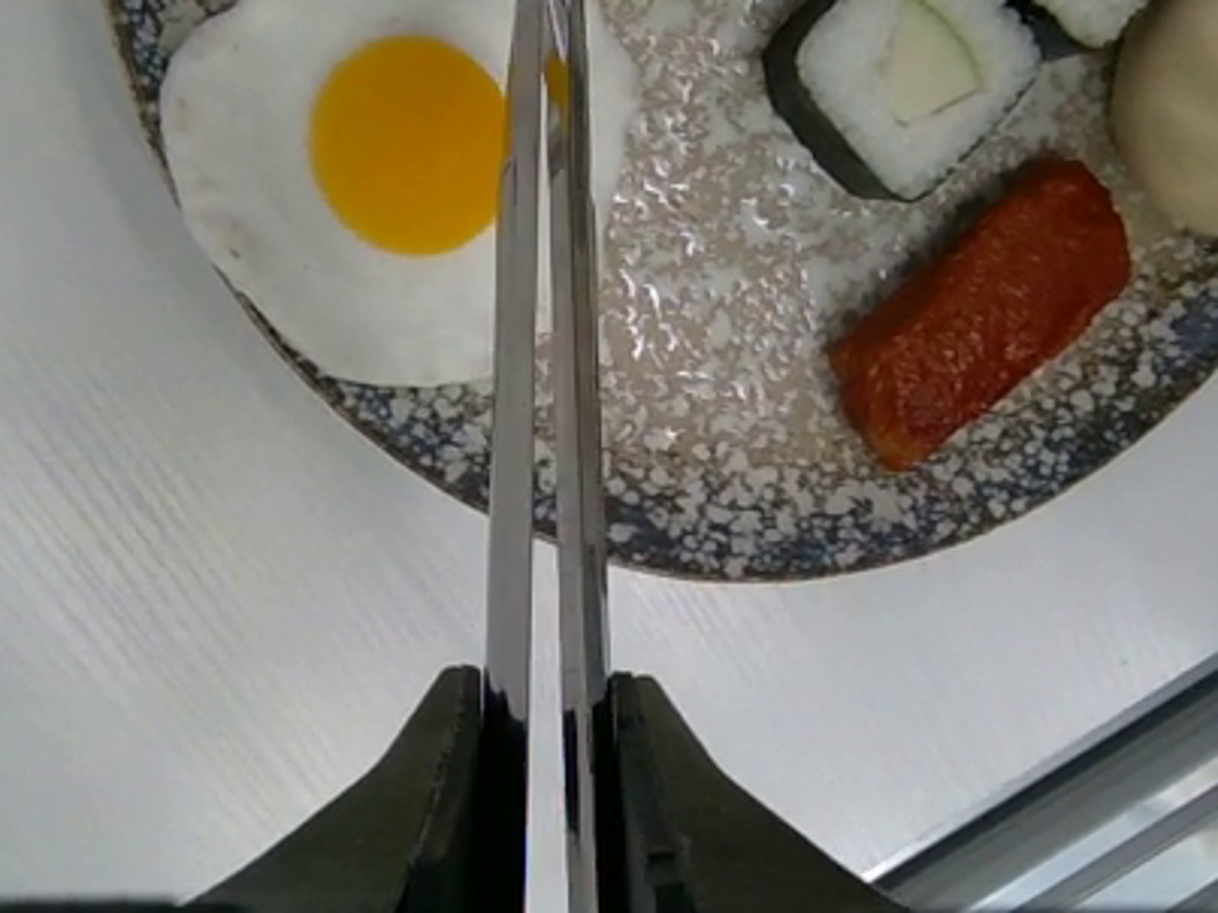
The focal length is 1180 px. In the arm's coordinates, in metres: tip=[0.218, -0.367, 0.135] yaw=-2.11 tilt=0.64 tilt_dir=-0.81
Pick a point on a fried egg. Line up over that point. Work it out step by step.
Fried egg: at (333, 113)
Going straight down, the gripper lands at: (458, 505)
Offset right in the picture ~ -0.024 m
Offset up in the picture ~ 0.080 m
Picture right, in the arm's axes = (cos(yaw), sin(yaw)) = (cos(-2.11), sin(-2.11)) = (-0.513, -0.858)
Picture up, in the arm's axes = (-sin(yaw), cos(yaw)) = (0.858, -0.513)
Move = offset right * picture right + offset up * picture up = -0.024 * (-0.513, -0.858) + 0.080 * (0.858, -0.513) = (0.081, -0.020) m
Target = tip + move = (0.218, -0.367) + (0.081, -0.020) = (0.299, -0.387) m
Distance to move = sqrt(0.081**2 + (-0.020)**2) = 0.083 m
Already lined up (within 0.02 m)? 0.083 >= 0.02, so no
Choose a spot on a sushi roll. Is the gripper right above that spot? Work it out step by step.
Sushi roll: at (905, 58)
Going straight down, the gripper lands at: (458, 505)
Offset right in the picture ~ 0.082 m
Offset up in the picture ~ 0.093 m
Picture right, in the arm's axes = (cos(yaw), sin(yaw)) = (cos(-2.11), sin(-2.11)) = (-0.513, -0.858)
Picture up, in the arm's axes = (-sin(yaw), cos(yaw)) = (0.858, -0.513)
Move = offset right * picture right + offset up * picture up = 0.082 * (-0.513, -0.858) + 0.093 * (0.858, -0.513) = (0.038, -0.118) m
Target = tip + move = (0.218, -0.367) + (0.038, -0.118) = (0.256, -0.485) m
Distance to move = sqrt(0.038**2 + (-0.118)**2) = 0.124 m
Lined up (within 0.02 m)? 0.124 >= 0.02, so no
